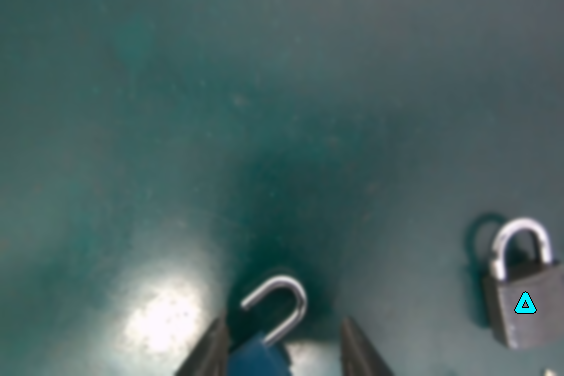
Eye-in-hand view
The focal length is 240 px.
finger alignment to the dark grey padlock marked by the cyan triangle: Right 102 mm; up 4 mm.
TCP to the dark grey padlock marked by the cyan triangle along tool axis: 8 mm.
